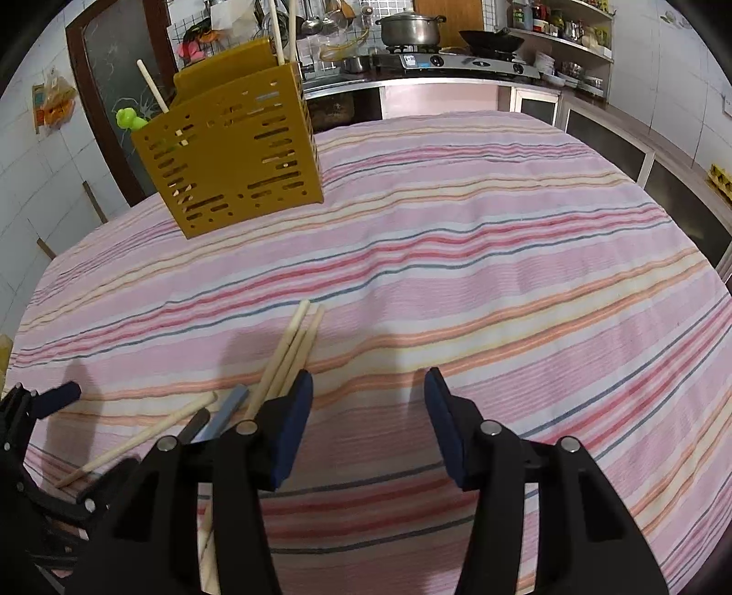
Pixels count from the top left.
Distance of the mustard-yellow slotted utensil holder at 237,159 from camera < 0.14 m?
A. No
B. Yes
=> A
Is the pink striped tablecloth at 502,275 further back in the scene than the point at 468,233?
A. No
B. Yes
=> A
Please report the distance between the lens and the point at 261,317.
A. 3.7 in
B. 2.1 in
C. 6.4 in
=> C
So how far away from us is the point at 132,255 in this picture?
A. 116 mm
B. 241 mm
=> B
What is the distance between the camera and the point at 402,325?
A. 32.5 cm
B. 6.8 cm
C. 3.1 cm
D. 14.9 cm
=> D
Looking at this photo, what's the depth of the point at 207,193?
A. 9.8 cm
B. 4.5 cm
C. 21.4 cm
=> C
